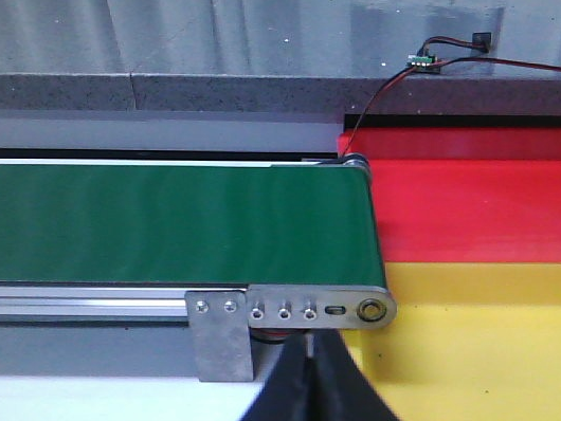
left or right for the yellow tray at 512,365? right
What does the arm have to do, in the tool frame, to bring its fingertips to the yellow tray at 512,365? 122 mm right, 121 mm down, 178 mm forward
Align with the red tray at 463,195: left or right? right
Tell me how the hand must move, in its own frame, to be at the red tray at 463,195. 146 mm right, 76 mm down, 396 mm forward
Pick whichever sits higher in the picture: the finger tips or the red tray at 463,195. the red tray at 463,195
